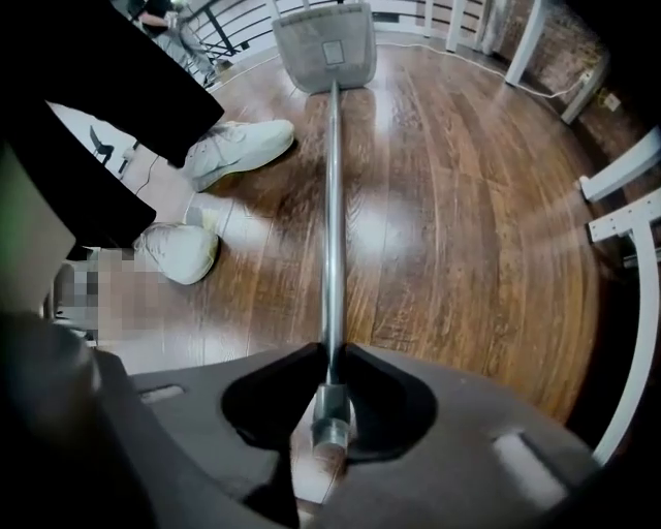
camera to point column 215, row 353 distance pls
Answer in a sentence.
Point column 215, row 353 has a depth from the camera of 213 mm.
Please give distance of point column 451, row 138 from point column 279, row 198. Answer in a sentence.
The segment joining point column 451, row 138 and point column 279, row 198 has a length of 330 mm.
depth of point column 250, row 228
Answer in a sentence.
The camera's distance to point column 250, row 228 comes out to 236 mm.
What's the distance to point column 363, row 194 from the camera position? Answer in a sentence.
The photo places point column 363, row 194 at a depth of 204 mm.
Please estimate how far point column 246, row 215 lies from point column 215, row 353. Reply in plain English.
Straight-line distance, point column 246, row 215 to point column 215, row 353: 249 mm.
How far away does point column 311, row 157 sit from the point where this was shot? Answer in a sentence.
From the lens, point column 311, row 157 is about 239 mm away.
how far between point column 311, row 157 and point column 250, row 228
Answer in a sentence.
distance from point column 311, row 157 to point column 250, row 228 is roughly 160 mm
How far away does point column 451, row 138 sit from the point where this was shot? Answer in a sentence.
The distance from the camera to point column 451, row 138 is 196 mm.
